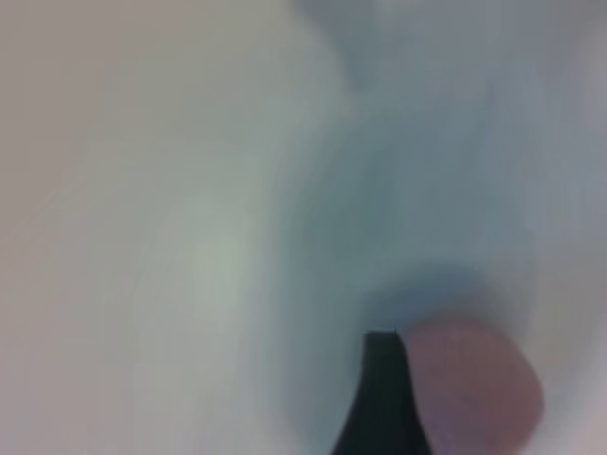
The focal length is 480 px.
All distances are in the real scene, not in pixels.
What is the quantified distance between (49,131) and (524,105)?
203 millimetres

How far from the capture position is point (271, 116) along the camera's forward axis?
0.213 m

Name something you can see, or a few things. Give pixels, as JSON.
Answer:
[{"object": "pale-pink peach", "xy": [474, 389]}]

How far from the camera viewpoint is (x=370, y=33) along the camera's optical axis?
0.201m

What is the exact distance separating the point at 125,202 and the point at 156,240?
0.071 ft

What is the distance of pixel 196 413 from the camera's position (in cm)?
25.4

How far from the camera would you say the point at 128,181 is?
215 millimetres

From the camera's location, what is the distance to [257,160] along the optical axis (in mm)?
218

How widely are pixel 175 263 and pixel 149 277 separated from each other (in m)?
0.014

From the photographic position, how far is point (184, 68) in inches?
7.95

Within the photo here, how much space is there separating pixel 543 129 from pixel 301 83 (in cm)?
10.9

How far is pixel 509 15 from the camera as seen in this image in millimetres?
201

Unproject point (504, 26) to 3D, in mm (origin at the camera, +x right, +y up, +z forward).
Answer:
(81, 79, 202)

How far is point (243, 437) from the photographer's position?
25.9cm

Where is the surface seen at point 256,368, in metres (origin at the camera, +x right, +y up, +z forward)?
(-0.025, -0.077, 0.248)
